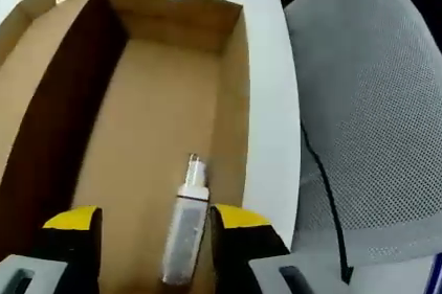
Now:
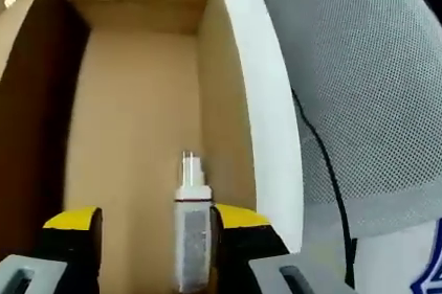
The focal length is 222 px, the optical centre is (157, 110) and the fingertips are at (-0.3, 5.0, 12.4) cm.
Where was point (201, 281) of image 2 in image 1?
[185, 275]
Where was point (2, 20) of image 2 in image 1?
[51, 14]
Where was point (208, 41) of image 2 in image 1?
[229, 63]
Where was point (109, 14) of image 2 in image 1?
[147, 26]
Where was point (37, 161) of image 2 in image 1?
[61, 145]
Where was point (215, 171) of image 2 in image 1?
[215, 175]
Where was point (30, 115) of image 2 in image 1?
[65, 102]
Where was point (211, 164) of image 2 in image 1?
[213, 169]
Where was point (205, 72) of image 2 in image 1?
[222, 89]
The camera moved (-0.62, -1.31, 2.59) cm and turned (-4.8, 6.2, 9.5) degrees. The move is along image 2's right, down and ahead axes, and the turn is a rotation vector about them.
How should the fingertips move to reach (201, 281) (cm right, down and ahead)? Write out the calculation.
In image 1: (185, 275)
Lens distortion: too large to triangulate
Estimated depth ≈ 13.2 cm
Right of the camera ≈ 3.4 cm
Down from the camera ≈ 13.4 cm
From the fingertips = (right, down, depth) - fingertips = (3.4, 13.4, 13.2) - (-0.3, 5.0, 12.4) = (3.7, 8.4, 0.8) cm
Between the fingers? no
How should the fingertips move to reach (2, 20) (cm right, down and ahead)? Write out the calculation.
In image 1: (51, 14)
Lens distortion: too large to triangulate
Estimated depth ≈ 17.4 cm
Right of the camera ≈ -16.1 cm
Down from the camera ≈ -9.3 cm
From the fingertips = (right, down, depth) - fingertips = (-16.1, -9.3, 17.4) - (-0.3, 5.0, 12.4) = (-15.8, -14.3, 5.0) cm
Between the fingers? no
